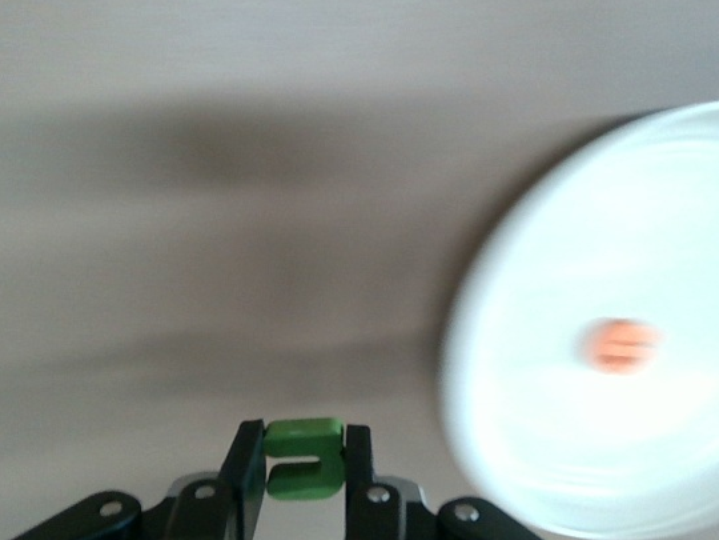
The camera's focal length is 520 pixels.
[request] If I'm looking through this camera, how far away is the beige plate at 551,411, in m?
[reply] around 0.236 meters
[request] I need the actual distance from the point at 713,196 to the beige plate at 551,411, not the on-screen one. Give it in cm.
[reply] around 11.3 centimeters
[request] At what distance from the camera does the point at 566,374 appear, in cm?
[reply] around 23.1 centimeters
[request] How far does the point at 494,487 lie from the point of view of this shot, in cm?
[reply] around 22.9 centimeters
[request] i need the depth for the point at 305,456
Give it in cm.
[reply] around 14.9 centimeters
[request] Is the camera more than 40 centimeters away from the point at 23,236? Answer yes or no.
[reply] no
